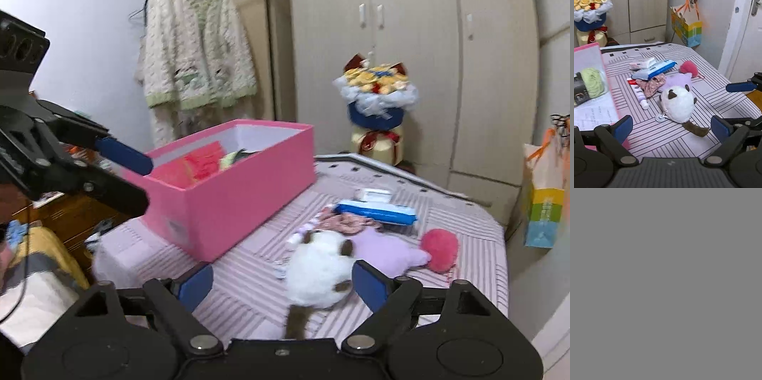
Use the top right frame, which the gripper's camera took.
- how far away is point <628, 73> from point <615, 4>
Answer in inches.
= 28.5
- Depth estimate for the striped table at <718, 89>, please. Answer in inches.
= 17.4
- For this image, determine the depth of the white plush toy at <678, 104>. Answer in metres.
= 0.316
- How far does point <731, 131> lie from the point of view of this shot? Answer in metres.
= 0.102
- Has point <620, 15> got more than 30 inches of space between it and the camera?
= yes
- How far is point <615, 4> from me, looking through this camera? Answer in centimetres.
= 85.1
